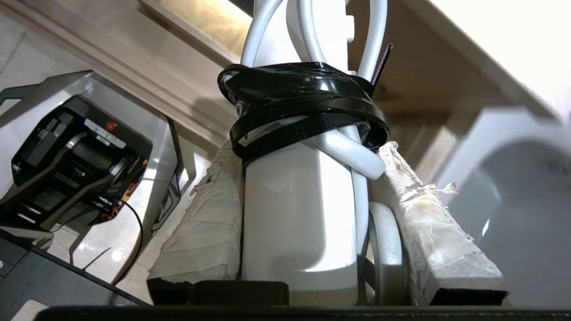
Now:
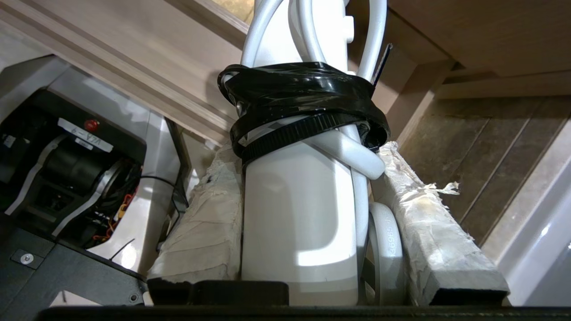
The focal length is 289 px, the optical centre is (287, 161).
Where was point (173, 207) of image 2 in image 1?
[167, 196]
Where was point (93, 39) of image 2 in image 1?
[117, 60]
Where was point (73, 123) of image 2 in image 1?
[96, 123]
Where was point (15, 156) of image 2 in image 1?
[45, 146]
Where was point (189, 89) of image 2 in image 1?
[188, 100]
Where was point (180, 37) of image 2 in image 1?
[183, 61]
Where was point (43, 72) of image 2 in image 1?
[79, 83]
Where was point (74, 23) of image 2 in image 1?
[104, 48]
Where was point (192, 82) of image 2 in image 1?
[190, 94]
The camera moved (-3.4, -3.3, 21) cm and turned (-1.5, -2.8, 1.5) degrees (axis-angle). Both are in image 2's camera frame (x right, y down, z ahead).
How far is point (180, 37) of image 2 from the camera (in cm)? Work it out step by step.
Match in image 1: (183, 61)
Lens distortion: small
Without the rotation = (183, 61) rotated by (1.5, 2.8, -1.5) degrees = (195, 57)
Disparity in y = 57 - 37 = 20 px
Pixels from centre = 57 - 161 = -104 px
Depth = (focal length * move down - pixels from centre * move ahead) / disparity = (289 * (-3.3) - (-104) * 21) / 20 = (-953.7 - (-2184)) / 20 = 1230.3 / 20 = 61.5 cm
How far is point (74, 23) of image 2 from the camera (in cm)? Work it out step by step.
Match in image 1: (104, 48)
Lens distortion: small
Without the rotation = (104, 48) rotated by (1.5, 2.8, -1.5) degrees = (119, 47)
Disparity in x = 119 - 74 = 45 px
Pixels from centre = 119 - 287 = -168 px
Depth = (focal length * move right - pixels from centre * move ahead) / disparity = (289 * (-3.4) - (-168) * 21) / 45 = (-982.6 - (-3528)) / 45 = 2545.4 / 45 = 56.6 cm
